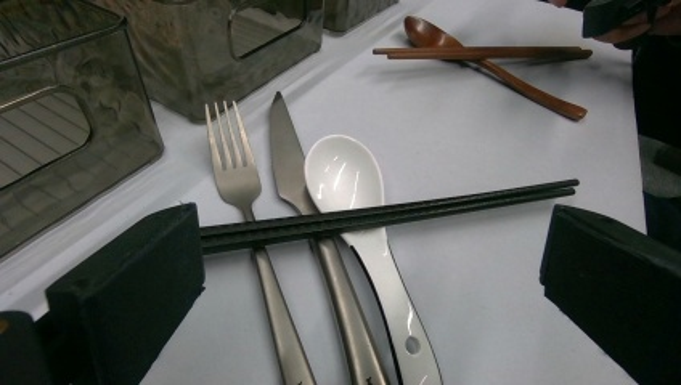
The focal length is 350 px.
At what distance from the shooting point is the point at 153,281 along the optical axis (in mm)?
66

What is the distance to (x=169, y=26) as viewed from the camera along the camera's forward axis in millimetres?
182

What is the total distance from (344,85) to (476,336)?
204 mm

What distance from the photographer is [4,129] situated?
206mm

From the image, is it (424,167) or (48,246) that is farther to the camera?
(424,167)

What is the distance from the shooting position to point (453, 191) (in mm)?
214

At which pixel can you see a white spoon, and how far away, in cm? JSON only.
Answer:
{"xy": [344, 172], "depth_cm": 19.0}

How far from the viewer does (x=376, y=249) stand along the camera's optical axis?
0.166 metres

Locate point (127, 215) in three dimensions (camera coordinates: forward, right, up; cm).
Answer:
(17.7, -10.9, -1.2)

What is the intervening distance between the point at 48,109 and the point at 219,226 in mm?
163

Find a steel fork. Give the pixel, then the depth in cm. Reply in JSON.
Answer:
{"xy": [236, 175], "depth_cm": 19.8}

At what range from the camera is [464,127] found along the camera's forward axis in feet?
0.855

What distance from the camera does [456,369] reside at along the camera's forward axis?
14.4 cm

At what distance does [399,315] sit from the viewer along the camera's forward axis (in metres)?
0.150

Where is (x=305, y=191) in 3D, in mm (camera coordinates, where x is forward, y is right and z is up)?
(193, -19, 0)

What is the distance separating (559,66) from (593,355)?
0.976 feet

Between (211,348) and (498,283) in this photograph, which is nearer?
(211,348)

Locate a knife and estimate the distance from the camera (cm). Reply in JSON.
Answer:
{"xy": [283, 151], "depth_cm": 21.3}

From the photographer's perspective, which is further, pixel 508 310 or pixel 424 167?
pixel 424 167

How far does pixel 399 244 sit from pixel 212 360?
0.101 m
